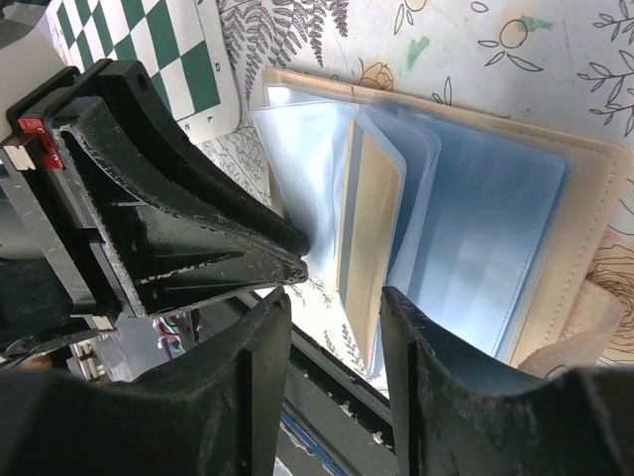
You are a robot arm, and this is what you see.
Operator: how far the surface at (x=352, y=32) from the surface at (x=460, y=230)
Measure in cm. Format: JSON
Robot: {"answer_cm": 9.0}
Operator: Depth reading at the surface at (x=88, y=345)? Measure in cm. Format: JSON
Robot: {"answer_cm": 115.5}
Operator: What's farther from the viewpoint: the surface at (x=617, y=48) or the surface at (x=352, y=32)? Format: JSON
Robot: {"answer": "surface at (x=352, y=32)"}
